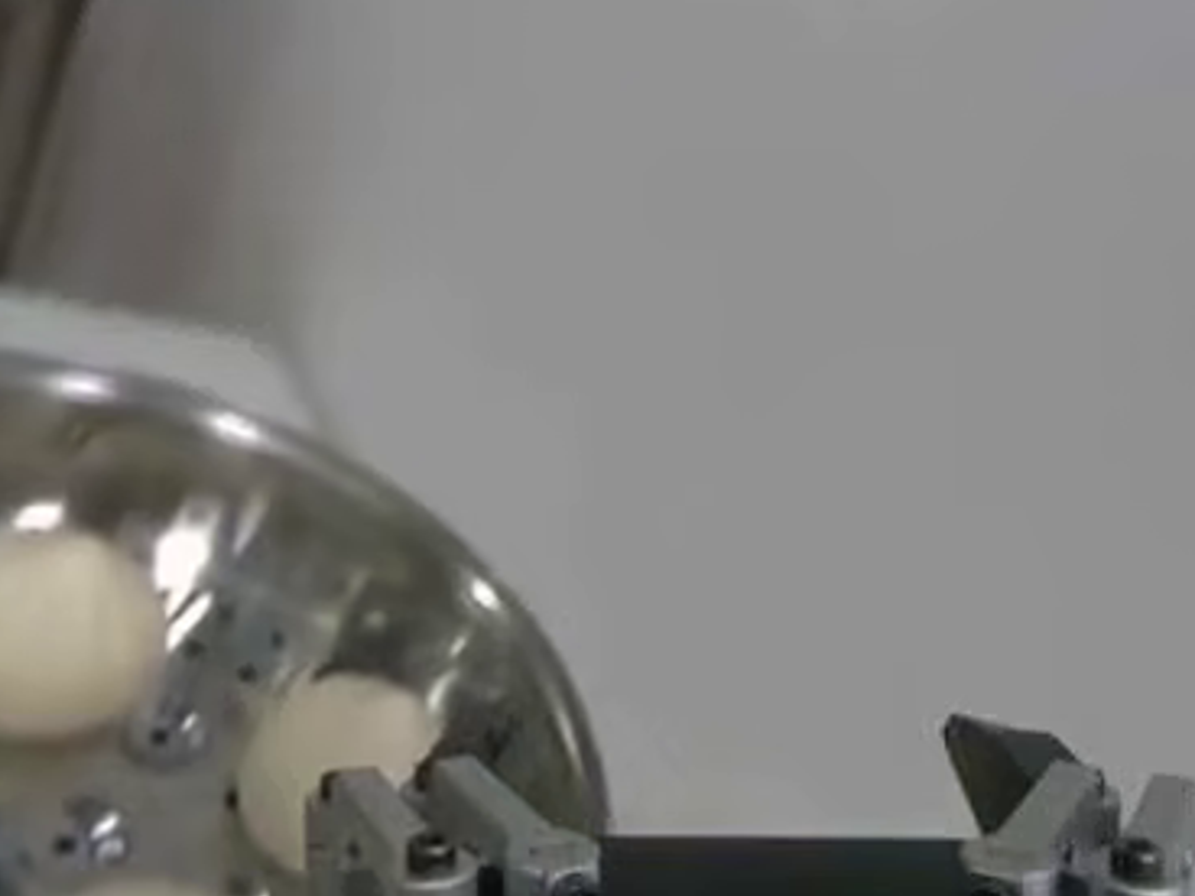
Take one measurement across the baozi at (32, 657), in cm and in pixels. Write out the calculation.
Real span ≈ 6.7 cm
Opposite edges: (32, 534), (32, 741)
Apparent span = 741 - 534 = 207 px
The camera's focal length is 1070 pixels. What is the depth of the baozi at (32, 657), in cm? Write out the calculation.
Depth = focal length × real span / apparent span = 1070 × 6.7 / 207 = 34.6 cm
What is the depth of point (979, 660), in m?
0.44
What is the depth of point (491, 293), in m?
0.74
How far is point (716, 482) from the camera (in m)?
0.56
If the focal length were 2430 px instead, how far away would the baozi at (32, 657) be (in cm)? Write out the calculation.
Depth = focal length × real span / apparent span = 2430 × 6.7 / 207 = 78.7 cm
